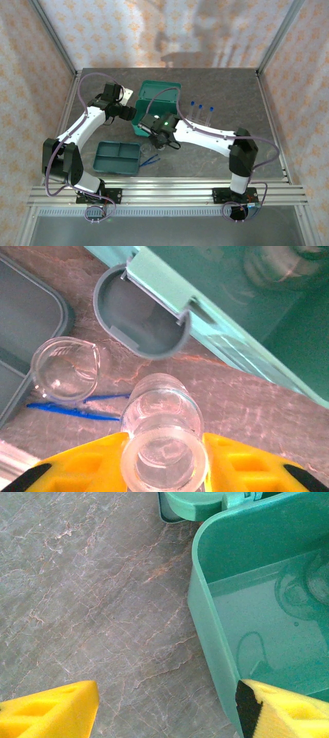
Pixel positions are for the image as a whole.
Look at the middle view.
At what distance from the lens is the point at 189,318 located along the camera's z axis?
91 mm

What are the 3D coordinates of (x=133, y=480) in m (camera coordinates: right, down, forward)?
(-0.012, 0.040, 0.071)

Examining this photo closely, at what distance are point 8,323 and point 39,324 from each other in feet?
0.098

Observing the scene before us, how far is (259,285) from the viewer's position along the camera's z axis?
191 mm

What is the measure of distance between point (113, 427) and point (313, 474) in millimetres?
239

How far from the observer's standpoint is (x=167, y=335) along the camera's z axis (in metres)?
0.102

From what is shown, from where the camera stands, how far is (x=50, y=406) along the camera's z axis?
205 millimetres

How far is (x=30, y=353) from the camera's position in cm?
19.7

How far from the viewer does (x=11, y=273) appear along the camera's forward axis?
0.186 m

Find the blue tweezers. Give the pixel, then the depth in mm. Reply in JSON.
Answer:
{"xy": [76, 413], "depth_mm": 207}

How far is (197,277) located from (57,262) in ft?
0.445

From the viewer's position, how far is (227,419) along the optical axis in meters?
0.220

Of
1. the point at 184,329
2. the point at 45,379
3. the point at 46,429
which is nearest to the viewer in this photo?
the point at 184,329

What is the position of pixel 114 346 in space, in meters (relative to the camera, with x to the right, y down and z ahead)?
(-0.052, -0.020, 0.203)

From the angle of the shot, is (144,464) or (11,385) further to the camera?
(11,385)

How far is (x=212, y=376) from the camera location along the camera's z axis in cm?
21.3

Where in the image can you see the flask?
[160,399]

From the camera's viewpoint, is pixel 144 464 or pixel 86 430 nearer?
pixel 144 464

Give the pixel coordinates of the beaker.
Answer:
(66, 369)

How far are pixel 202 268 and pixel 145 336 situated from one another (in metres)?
0.132
